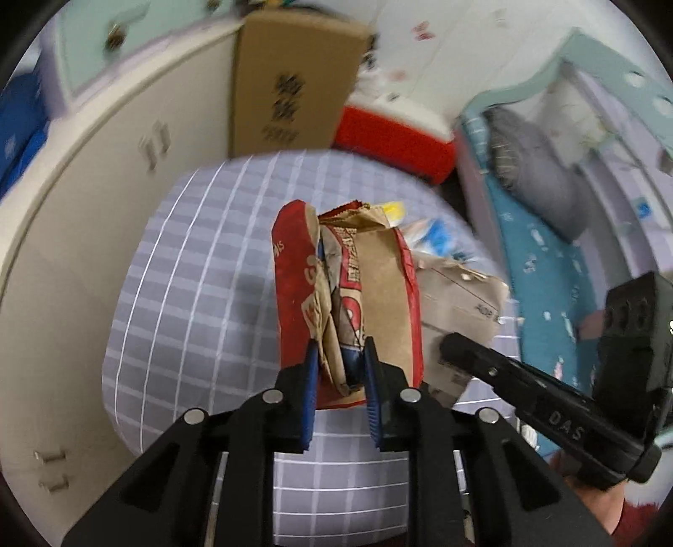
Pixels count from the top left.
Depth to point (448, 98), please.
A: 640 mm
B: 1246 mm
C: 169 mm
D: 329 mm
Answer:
B
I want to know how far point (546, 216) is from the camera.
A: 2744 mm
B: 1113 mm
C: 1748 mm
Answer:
B
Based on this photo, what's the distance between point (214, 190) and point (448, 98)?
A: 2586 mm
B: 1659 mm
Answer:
B
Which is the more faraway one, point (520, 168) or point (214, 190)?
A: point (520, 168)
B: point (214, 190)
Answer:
A
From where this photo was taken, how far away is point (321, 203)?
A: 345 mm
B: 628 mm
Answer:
A
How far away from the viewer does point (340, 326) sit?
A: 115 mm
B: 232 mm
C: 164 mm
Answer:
A
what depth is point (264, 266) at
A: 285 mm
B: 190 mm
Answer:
A
